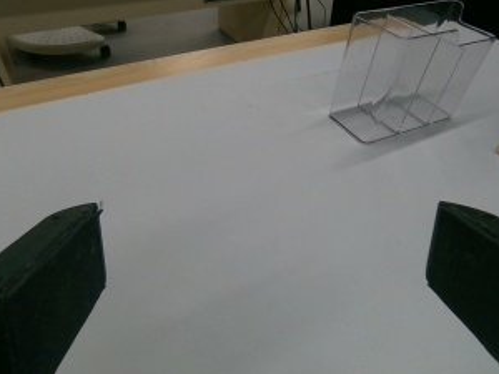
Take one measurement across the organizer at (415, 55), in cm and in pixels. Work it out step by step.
True size: about 13.4 cm
Opposite edges: (338, 81), (483, 60)
Size in pixels = sqrt((483 - 338)^2 + (81 - 60)^2) = 147 px
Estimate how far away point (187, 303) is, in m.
0.219
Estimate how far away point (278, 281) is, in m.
0.232
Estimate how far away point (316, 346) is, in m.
0.202
